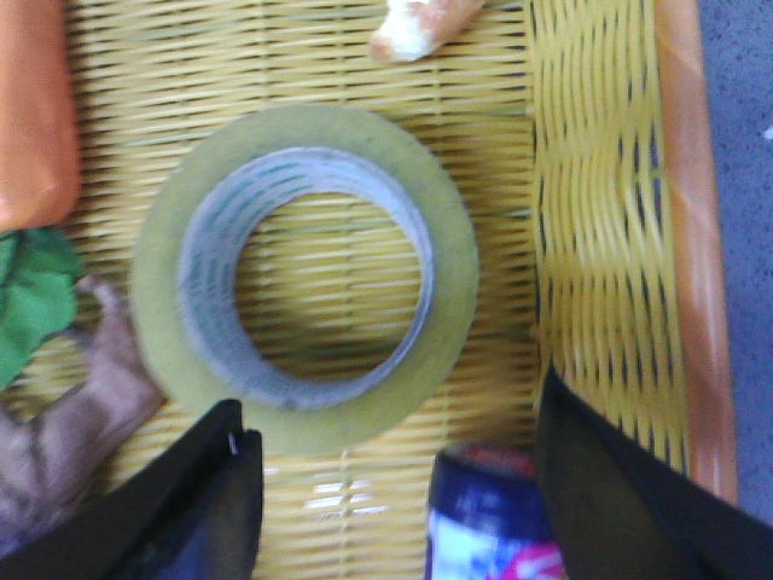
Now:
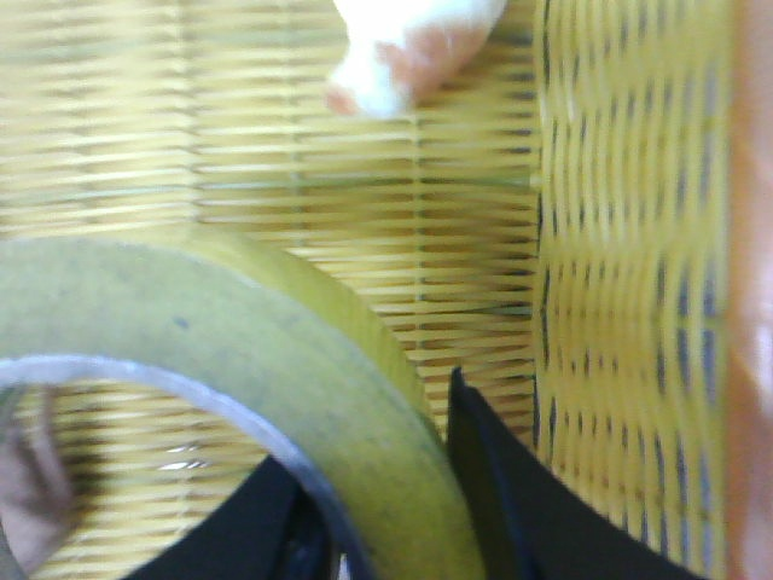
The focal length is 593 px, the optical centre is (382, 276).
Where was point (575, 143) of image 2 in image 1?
[557, 73]
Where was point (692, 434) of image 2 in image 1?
[648, 256]
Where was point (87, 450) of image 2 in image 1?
hidden
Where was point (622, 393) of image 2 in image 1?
[600, 248]
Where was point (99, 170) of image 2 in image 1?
[198, 118]
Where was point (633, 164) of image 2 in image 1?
[597, 76]
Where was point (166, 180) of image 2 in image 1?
hidden
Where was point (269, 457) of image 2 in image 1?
on the gripper
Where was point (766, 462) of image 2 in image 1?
[700, 262]
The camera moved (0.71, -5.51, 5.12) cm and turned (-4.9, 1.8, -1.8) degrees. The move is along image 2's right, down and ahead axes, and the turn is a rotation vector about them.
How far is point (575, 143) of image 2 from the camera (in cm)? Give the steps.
Same point in image 1: (557, 73)
Lens distortion: small
With the camera's turn undone = (557, 73) rotated by (4.9, -1.8, 1.8) degrees = (550, 22)
Shift in y = 22 − 143 = -121 px
Pixels from centre = 22 − 276 = -254 px
Depth = (focal length × move down − pixels from centre × move ahead) ÷ shift = (593 × (-5.51) − (-254) × 5.12) ÷ (-121) = (-3267.43 − (-1300.48)) ÷ (-121) = -1966.95 ÷ (-121) = 16.3 cm
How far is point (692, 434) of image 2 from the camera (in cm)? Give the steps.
Same point in image 1: (648, 256)
Lens distortion: small
With the camera's turn undone = (648, 256) rotated by (4.9, -1.8, 1.8) degrees = (629, 214)
Shift in y = 214 − 434 = -220 px
Pixels from centre = 214 − 276 = -62 px
Depth = (focal length × move down − pixels from centre × move ahead) ÷ shift = (593 × (-5.51) − (-62) × 5.12) ÷ (-220) = (-3267.43 − (-317.44)) ÷ (-220) = -2949.99 ÷ (-220) = 13.4 cm
